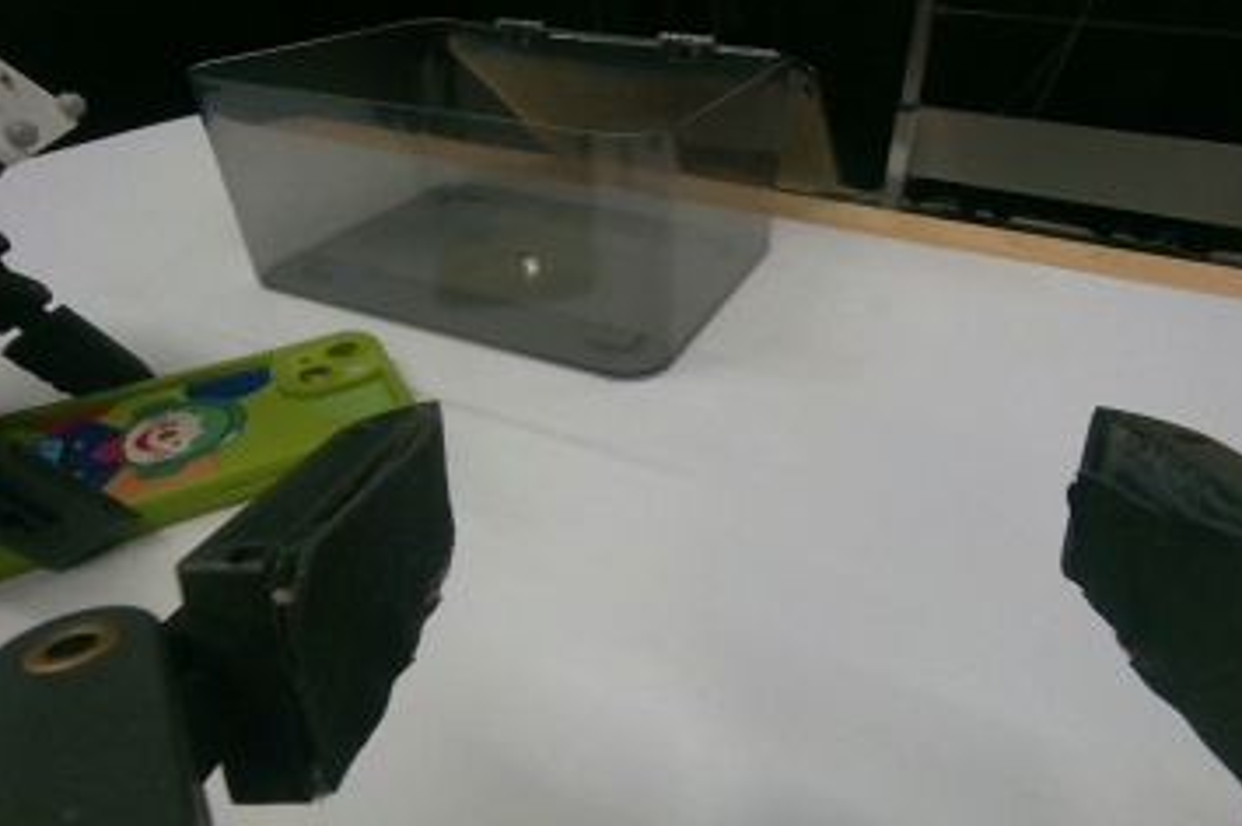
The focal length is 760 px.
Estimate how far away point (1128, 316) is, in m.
0.356
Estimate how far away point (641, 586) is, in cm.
21.8
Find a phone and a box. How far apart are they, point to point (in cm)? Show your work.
Phone: pixel (183, 439), depth ≈ 25.5 cm
Box: pixel (495, 176), depth ≈ 27.6 cm
Offset across the image ≈ 13.8 cm
Depth offset = 27.6 − 25.5 = 2.1 cm
Distance = √(offset across the image² + depth offset²) = √(13.8² + 2.1²) = 14.0 cm
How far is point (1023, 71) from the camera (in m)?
1.645
